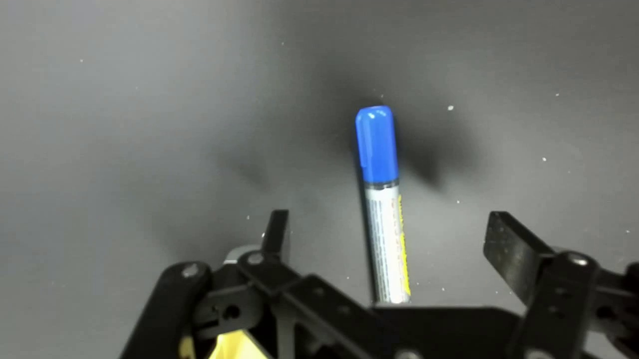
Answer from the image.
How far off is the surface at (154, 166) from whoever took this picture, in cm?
19.3 centimetres
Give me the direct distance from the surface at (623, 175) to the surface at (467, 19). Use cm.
12.3 centimetres
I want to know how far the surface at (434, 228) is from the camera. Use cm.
20.6 centimetres
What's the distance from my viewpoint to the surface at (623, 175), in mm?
200 millimetres
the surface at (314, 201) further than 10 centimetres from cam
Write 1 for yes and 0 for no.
1
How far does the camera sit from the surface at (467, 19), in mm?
178 millimetres
